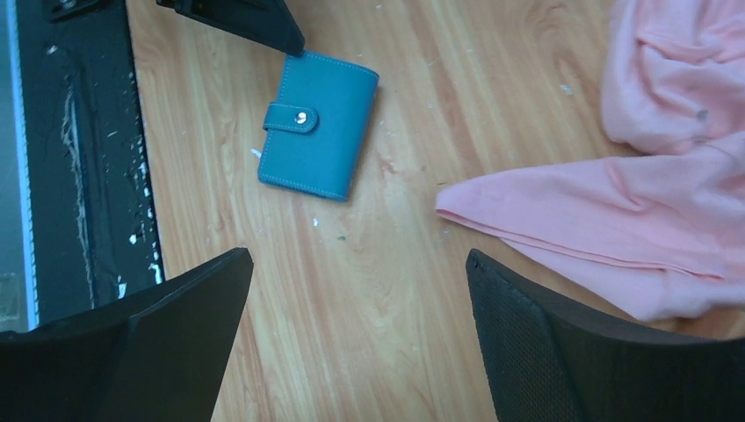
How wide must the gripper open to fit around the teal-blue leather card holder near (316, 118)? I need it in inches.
Something like 3.0 inches.
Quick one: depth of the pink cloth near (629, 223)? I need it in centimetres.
I'd say 25.5 centimetres.
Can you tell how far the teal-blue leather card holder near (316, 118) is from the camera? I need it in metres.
Approximately 0.285 metres.
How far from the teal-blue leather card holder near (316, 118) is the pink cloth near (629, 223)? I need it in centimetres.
approx 23.2 centimetres
